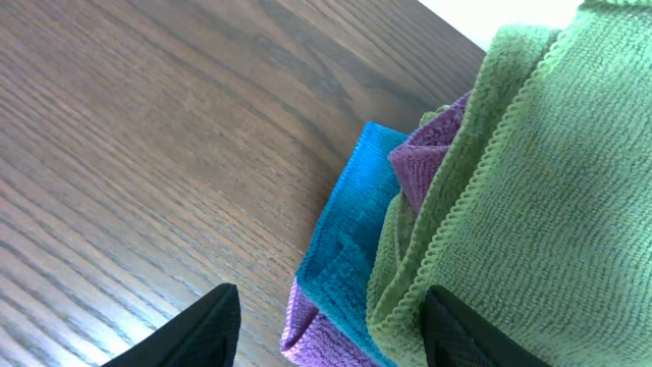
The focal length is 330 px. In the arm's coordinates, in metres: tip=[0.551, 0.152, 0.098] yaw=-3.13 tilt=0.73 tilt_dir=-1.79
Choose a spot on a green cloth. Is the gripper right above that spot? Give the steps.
Green cloth: at (566, 209)
Going straight down, the gripper lands at: (305, 291)
Error right in the picture ≈ 0.073 m
Error up in the picture ≈ 0.027 m
Picture right, in the arm's axes = (cos(yaw), sin(yaw)) = (cos(-3.13), sin(-3.13)) = (-1.000, -0.012)
Picture up, in the arm's axes = (-sin(yaw), cos(yaw)) = (0.012, -1.000)
Move = error right · picture right + error up · picture up = 0.073 · (-1.000, -0.012) + 0.027 · (0.012, -1.000) = (-0.073, -0.028) m
New position = tip + move = (0.551, 0.152) + (-0.073, -0.028) = (0.478, 0.124) m
Distance to move = √((-0.073)² + (-0.028)²) = 0.078 m
Lined up (within 0.02 m)? 0.078 ≥ 0.02, so no
